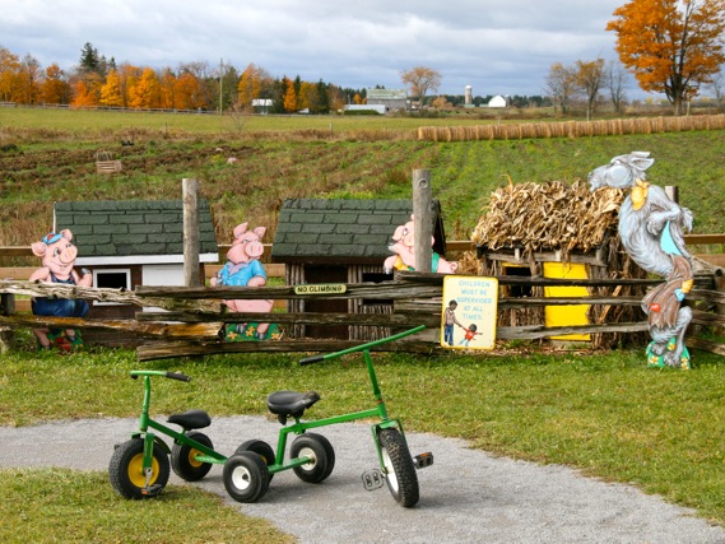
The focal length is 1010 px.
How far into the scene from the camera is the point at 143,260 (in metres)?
15.3

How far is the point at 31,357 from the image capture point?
47.4 feet

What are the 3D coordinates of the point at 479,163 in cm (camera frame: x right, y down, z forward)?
(523, -483, 4488)

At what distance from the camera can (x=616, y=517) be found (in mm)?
7776

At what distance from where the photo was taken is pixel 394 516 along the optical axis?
7.80 meters

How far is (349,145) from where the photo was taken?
5247 cm

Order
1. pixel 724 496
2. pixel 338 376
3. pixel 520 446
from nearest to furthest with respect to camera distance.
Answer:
pixel 724 496
pixel 520 446
pixel 338 376

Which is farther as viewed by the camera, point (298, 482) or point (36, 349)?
point (36, 349)

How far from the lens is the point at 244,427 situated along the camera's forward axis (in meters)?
11.0

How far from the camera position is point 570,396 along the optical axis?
11.8 meters

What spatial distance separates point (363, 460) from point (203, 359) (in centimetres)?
510

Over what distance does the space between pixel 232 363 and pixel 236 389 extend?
1421 mm

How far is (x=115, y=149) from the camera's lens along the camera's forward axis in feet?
166

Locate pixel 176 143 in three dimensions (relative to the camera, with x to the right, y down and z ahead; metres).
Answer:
(-9.94, -6.88, 53.68)

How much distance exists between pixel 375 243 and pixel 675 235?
434 cm

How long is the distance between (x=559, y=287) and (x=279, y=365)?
4.28m

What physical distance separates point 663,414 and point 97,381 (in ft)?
23.1

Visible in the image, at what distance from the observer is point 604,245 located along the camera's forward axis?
570 inches

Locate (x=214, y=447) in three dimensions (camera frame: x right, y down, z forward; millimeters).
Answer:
(-1475, 1755, 10029)

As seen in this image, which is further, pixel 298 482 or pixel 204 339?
pixel 204 339

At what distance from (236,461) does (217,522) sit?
74 centimetres

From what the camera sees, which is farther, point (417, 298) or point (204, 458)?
point (417, 298)

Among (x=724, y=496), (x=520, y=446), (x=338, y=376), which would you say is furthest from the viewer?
(x=338, y=376)
